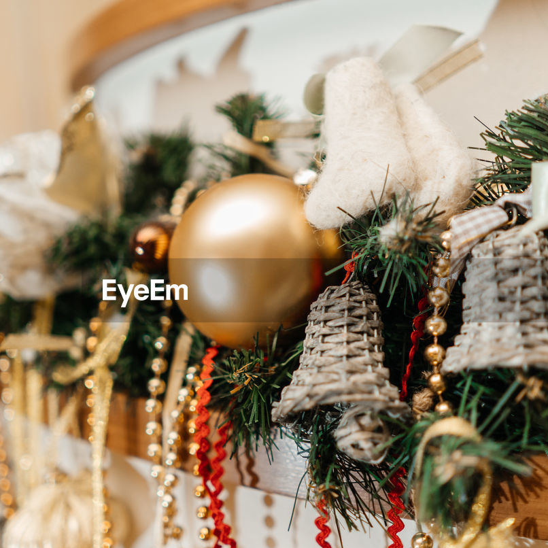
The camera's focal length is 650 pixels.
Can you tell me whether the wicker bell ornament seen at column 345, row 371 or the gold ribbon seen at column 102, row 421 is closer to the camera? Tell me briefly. The wicker bell ornament, by the look of it.
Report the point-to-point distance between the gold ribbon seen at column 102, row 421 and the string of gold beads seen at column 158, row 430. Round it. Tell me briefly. Approximately 5 cm.
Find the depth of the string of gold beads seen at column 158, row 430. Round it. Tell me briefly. The camera is 40 cm from the string of gold beads seen at column 158, row 430.
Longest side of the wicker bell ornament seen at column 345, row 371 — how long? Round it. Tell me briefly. My estimate is 8 cm.
